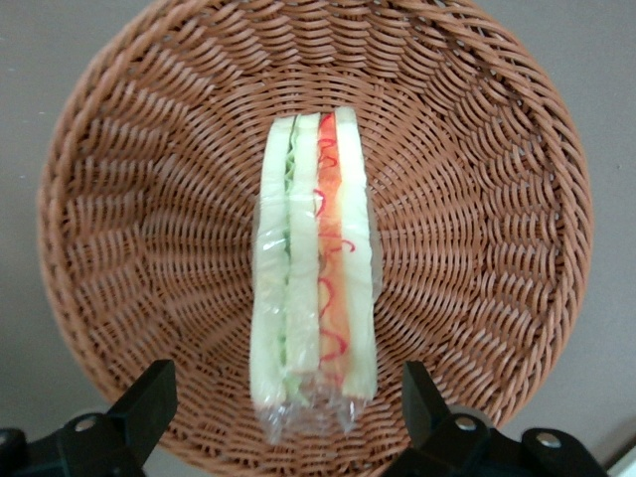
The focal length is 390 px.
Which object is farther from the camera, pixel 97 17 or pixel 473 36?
pixel 97 17

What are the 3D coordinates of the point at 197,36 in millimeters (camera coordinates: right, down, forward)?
(-61, -103, 191)

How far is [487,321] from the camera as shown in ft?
0.793

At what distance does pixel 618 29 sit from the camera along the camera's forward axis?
9.12 inches

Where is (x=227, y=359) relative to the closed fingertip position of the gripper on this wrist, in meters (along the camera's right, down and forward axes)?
(-0.052, 0.027, 0.101)

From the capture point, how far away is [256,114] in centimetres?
22.9

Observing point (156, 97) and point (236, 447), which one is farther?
point (236, 447)

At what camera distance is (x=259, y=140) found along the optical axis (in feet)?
0.761

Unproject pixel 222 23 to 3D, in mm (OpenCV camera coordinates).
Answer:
(-49, -109, 190)

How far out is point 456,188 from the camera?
0.236 meters

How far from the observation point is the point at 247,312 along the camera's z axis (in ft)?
0.834

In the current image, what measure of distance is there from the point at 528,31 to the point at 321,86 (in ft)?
0.428

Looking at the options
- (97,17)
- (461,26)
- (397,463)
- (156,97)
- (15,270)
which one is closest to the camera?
(397,463)

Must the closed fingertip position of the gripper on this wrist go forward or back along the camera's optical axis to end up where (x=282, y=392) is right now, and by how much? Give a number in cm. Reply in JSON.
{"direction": "back", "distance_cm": 2.4}

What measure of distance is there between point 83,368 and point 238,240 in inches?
4.50

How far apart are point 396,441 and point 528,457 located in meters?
0.164

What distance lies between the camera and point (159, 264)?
0.820 ft

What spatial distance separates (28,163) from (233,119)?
0.459ft

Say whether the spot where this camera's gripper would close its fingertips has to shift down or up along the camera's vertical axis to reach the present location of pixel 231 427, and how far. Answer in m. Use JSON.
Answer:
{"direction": "down", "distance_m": 0.067}

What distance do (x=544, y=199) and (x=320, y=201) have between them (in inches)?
4.81

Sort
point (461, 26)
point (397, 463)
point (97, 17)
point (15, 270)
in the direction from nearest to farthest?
point (397, 463) < point (461, 26) < point (97, 17) < point (15, 270)

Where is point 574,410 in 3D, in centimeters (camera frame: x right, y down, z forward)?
(18.9, 12.4, 28.4)

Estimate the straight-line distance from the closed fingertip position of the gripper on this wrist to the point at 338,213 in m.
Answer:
0.069

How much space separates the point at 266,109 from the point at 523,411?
280 mm

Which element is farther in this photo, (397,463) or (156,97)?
(156,97)

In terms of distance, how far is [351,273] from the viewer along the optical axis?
0.158 metres

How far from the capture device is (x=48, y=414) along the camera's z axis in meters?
0.285
